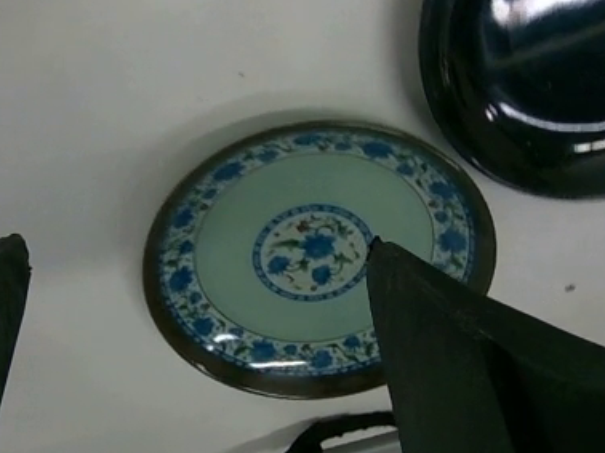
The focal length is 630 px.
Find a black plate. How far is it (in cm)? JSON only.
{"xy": [576, 16], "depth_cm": 22.5}
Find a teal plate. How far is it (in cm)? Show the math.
Position in the image: (256, 252)
Edges: (191, 363), (431, 149)
Apparent span = sqrt((431 - 191)^2 + (363 - 149)^2) = 322 px
True span ≈ 14.6 cm
Depth = focal length * true span / apparent span = 630 * 14.6 / 322 = 28.6 cm
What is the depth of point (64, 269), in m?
0.287
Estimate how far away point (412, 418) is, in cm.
11.7
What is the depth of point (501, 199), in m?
0.269
